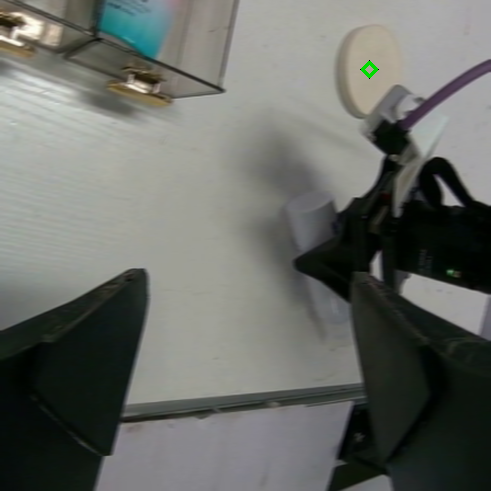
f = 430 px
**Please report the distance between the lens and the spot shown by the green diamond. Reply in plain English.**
The depth of the spot shown by the green diamond is 42.2 cm.

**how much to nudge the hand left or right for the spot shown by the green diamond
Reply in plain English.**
Measured sideways from the fingers, the position of the spot shown by the green diamond is 10.9 cm to the right.

